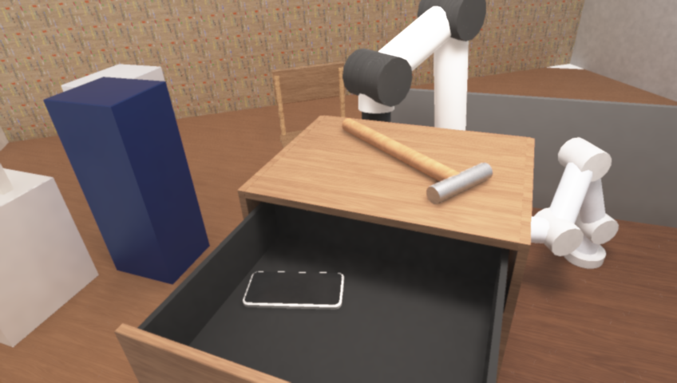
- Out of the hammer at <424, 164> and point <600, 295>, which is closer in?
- the hammer at <424, 164>
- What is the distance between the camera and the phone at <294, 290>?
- 24.5 inches
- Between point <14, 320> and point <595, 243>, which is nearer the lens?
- point <595, 243>
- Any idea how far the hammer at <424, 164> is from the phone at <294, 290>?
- 10.7 inches
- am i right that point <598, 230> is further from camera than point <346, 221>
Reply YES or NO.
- YES
